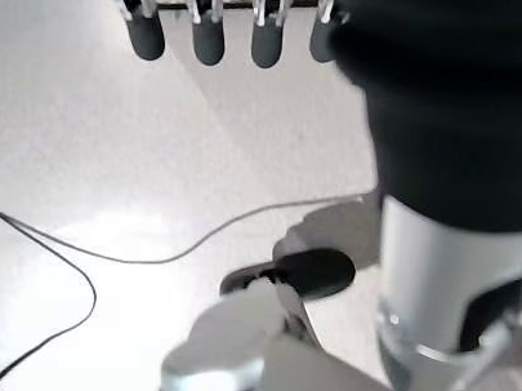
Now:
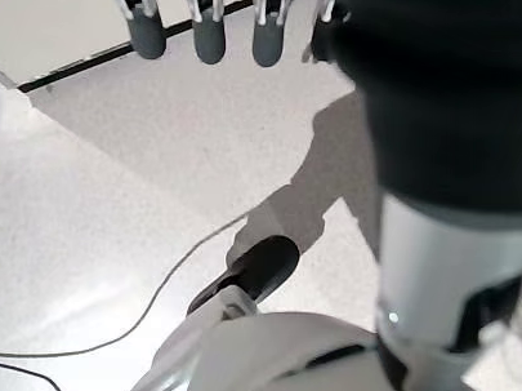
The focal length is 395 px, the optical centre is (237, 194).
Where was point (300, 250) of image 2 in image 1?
[353, 271]
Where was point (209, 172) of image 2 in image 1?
[296, 157]
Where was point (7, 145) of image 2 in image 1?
[121, 53]
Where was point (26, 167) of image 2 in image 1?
[130, 81]
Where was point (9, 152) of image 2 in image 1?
[120, 61]
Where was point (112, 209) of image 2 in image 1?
[192, 154]
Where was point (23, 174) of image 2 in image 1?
[125, 87]
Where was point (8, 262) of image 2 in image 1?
[82, 162]
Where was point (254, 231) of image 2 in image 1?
[315, 233]
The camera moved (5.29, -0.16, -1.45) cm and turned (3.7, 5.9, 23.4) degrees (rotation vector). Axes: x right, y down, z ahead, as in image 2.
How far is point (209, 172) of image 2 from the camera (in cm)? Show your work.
Same point in image 1: (296, 157)
Lens distortion: small
With the camera's turn undone = (296, 157) rotated by (-3.7, -5.9, -23.4) degrees = (242, 170)
Disparity in x = 242 - 209 = 33 px
Pixels from centre = 242 - 237 = 5 px
Depth = (focal length * move right - pixels from centre * move ahead) / disparity = (395 * 5.29 - 5 * (-1.45)) / 33 = (2089.55 - (-7.25)) / 33 = 2096.8 / 33 = 63.5 cm
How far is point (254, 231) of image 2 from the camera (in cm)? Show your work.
Same point in image 1: (315, 233)
Lens distortion: small
With the camera's turn undone = (315, 233) rotated by (-3.7, -5.9, -23.4) degrees = (289, 232)
Disparity in x = 289 - 254 = 35 px
Pixels from centre = 289 - 237 = 52 px
Depth = (focal length * move right - pixels from centre * move ahead) / disparity = (395 * 5.29 - 52 * (-1.45)) / 35 = (2089.55 - (-75.4)) / 35 = 2164.95 / 35 = 61.9 cm
